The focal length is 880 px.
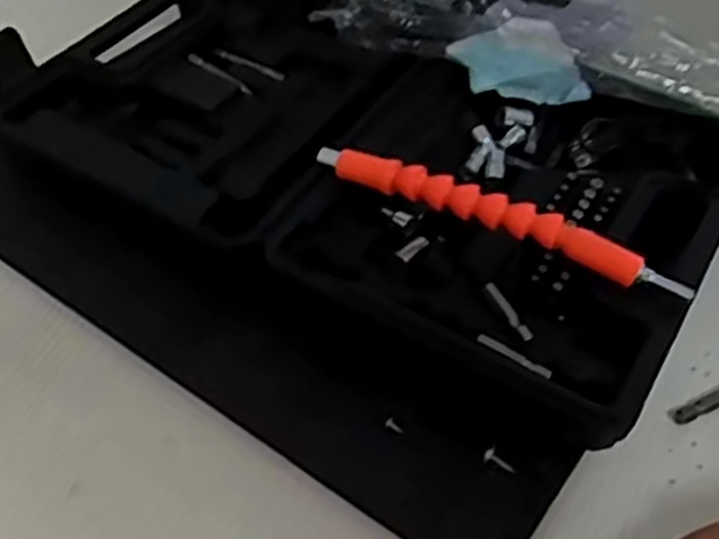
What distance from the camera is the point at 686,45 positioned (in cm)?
45.0

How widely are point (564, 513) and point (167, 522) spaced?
0.151 metres

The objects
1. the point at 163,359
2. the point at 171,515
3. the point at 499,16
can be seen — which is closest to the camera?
the point at 171,515

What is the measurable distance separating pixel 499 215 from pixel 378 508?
0.431 feet

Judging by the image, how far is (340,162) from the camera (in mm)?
399

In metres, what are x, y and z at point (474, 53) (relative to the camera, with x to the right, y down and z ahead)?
(0.063, -0.117, 0.472)

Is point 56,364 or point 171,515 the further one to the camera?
point 56,364

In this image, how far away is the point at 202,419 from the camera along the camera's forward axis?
1.184ft

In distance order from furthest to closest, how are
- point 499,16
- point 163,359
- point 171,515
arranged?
point 499,16 → point 163,359 → point 171,515

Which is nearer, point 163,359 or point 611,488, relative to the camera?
point 611,488

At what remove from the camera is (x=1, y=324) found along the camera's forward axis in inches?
15.48

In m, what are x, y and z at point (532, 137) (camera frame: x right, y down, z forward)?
(0.091, -0.069, 0.457)

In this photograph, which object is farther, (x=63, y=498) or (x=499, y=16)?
(x=499, y=16)

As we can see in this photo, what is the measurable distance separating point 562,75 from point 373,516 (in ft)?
0.830

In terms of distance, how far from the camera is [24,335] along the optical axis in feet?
1.280

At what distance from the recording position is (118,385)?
371 millimetres

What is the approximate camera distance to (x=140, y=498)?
1.115 ft

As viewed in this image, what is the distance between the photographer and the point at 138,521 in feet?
1.095

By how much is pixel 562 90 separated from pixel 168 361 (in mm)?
244

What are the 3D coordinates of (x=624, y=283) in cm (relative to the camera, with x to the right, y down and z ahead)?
(11.0, 0.6, 36.3)

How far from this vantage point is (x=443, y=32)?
0.462 m

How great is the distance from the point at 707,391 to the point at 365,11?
0.253 meters

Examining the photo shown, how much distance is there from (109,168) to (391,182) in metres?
0.131
